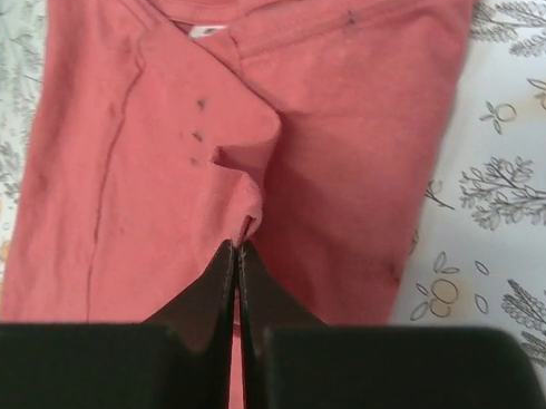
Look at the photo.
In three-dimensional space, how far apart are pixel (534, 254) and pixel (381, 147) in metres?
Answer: about 0.060 meters
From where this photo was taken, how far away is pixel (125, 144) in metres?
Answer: about 0.234 meters
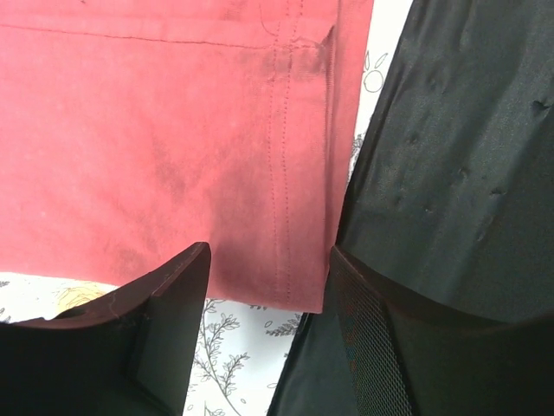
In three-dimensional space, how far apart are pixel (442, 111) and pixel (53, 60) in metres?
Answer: about 0.167 meters
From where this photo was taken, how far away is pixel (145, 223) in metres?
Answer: about 0.166 meters
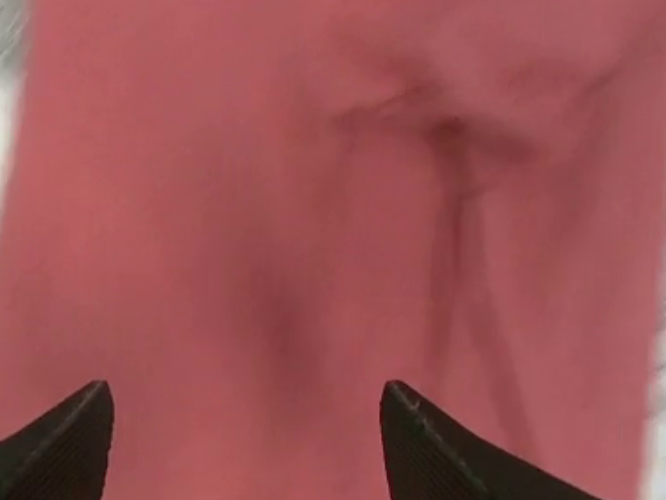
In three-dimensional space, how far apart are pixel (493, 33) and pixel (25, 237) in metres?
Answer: about 0.185 meters
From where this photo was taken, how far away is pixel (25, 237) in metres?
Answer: about 0.255 meters
